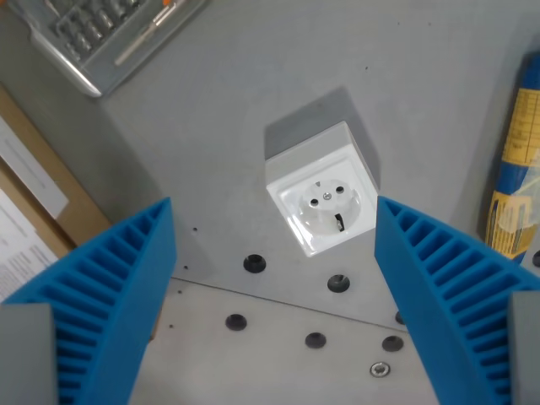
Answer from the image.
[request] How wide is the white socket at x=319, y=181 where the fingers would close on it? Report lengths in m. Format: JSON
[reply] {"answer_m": 0.062}
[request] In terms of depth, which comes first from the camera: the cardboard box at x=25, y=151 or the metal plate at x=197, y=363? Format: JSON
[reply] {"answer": "cardboard box"}
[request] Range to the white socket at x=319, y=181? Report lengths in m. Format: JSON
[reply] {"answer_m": 0.328}
